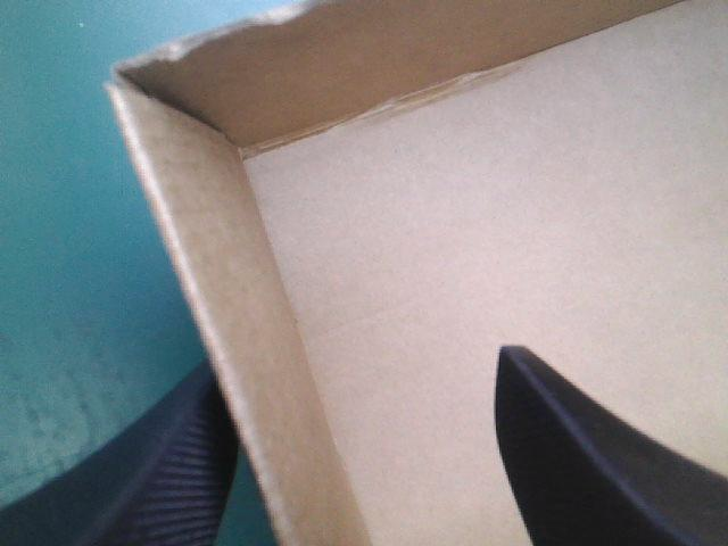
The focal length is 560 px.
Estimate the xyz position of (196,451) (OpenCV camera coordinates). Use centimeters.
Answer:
(-2.7, 3.4, 9.3)

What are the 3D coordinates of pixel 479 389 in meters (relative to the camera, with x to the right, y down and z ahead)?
(0.046, 0.055, 0.216)

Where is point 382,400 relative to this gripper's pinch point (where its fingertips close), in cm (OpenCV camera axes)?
(0.7, 2.7, 9.2)

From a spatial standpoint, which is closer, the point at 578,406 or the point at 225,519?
the point at 578,406

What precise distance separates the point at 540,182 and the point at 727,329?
9.6 centimetres

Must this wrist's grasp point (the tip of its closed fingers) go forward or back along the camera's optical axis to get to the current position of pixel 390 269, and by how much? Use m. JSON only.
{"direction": "forward", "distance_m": 0.090}

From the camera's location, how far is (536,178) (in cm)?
21.5

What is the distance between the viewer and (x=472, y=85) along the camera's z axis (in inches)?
8.35

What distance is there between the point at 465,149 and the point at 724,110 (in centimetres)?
10.5

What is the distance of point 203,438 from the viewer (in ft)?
0.316

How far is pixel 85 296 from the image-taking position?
0.203 meters

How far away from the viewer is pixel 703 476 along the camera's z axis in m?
0.071

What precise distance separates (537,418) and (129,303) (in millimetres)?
157

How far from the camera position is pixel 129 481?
2.89 inches

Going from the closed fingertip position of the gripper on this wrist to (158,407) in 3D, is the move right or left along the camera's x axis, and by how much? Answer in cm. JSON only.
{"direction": "left", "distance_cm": 3.5}

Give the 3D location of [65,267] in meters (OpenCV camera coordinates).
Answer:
(-0.105, 0.008, 0.202)

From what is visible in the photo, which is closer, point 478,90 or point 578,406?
point 578,406

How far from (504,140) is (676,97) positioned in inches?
2.78

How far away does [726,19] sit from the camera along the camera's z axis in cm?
22.2

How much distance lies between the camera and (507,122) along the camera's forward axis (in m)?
0.214

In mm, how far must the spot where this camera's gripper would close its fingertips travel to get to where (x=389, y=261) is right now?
94

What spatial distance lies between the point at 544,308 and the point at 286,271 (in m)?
0.100

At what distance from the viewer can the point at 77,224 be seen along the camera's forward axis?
202 millimetres

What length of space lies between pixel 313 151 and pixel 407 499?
0.447ft

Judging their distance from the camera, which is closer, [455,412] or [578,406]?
[578,406]
